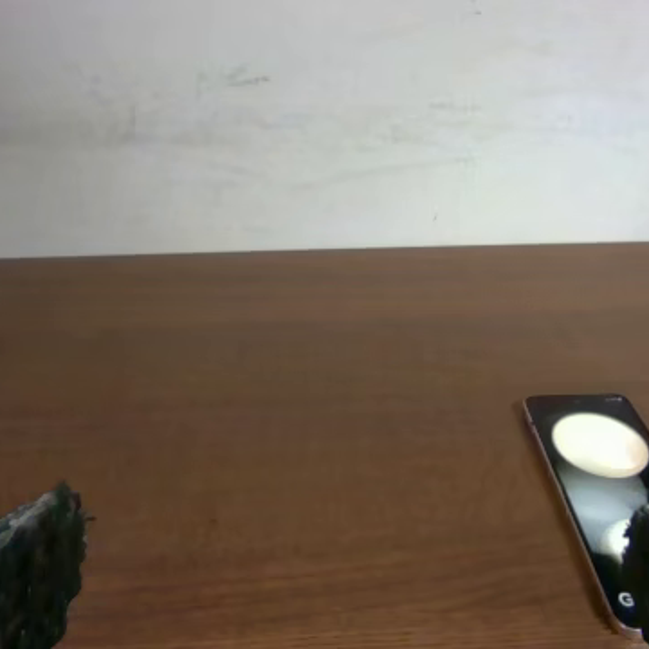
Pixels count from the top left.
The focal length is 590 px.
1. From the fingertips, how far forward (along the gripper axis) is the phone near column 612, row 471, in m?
Still 0.192 m.
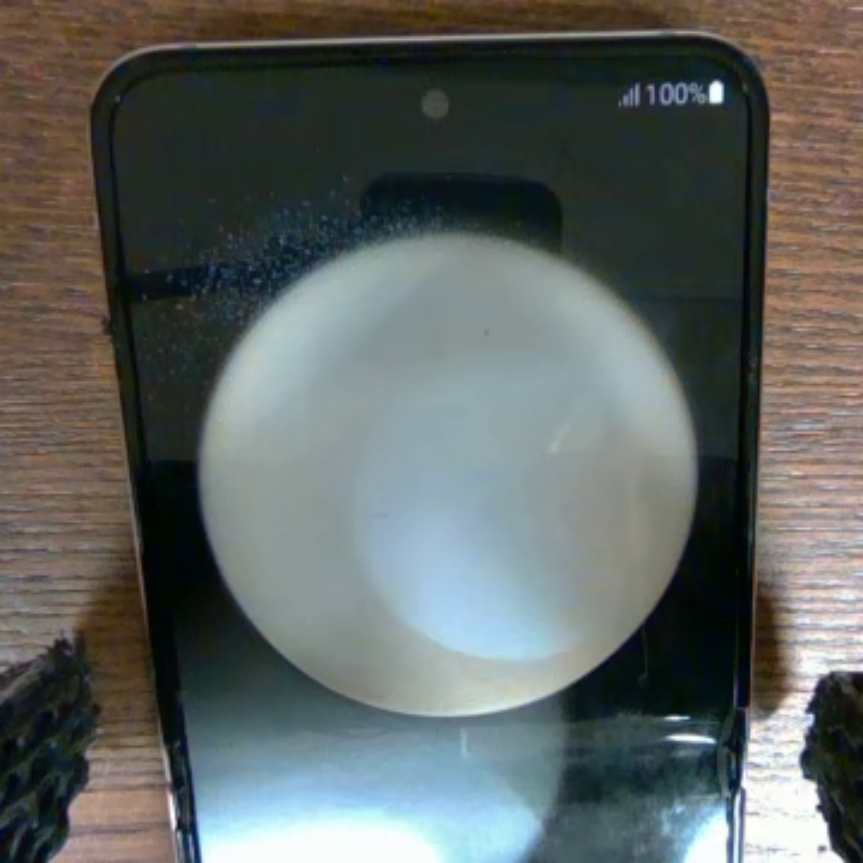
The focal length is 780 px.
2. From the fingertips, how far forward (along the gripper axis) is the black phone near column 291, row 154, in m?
Still 0.015 m.
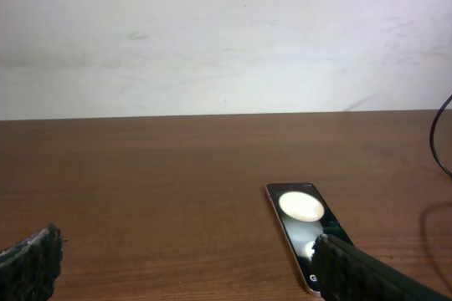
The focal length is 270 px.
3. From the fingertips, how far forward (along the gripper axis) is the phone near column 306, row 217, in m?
Still 0.194 m.
